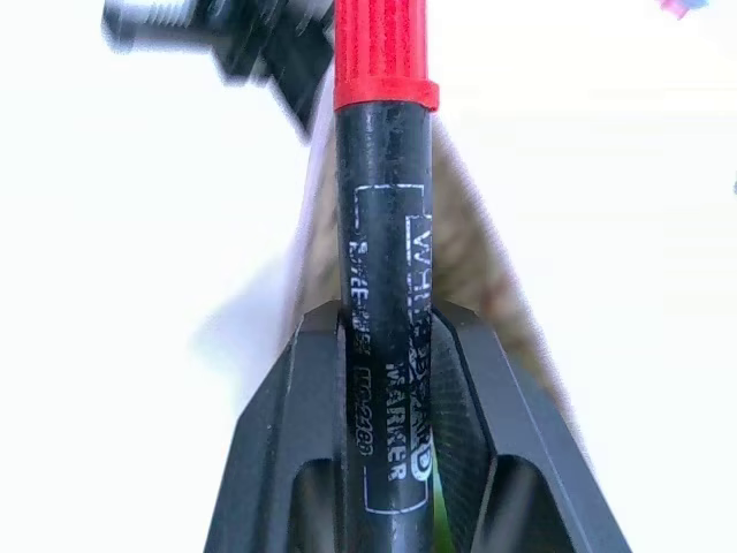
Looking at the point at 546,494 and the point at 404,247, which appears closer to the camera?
the point at 546,494

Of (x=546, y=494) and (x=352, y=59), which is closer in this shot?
(x=546, y=494)

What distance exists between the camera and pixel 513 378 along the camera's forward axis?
0.067 metres

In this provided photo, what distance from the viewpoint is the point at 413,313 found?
8.3cm

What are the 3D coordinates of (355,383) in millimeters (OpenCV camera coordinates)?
(-1, 20, 87)

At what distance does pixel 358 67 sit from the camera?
0.251 ft

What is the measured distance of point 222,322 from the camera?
0.237m

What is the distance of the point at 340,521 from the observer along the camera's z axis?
6.0cm

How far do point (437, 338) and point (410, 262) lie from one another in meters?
0.016

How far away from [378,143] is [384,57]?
14 millimetres

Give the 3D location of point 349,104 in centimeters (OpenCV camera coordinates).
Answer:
(-0.2, -3.0, 7.8)

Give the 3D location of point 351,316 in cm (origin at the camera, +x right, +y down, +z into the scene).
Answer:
(-0.2, 0.7, 8.5)

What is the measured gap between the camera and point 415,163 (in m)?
0.080

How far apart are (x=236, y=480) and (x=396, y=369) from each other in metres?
0.036

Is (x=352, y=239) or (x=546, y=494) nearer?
(x=546, y=494)

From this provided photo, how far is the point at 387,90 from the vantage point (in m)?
0.076

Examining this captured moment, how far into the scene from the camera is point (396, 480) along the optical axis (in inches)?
3.46

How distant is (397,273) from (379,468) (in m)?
0.038

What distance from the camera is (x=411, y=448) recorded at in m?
0.088

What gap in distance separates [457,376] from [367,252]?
0.086 feet
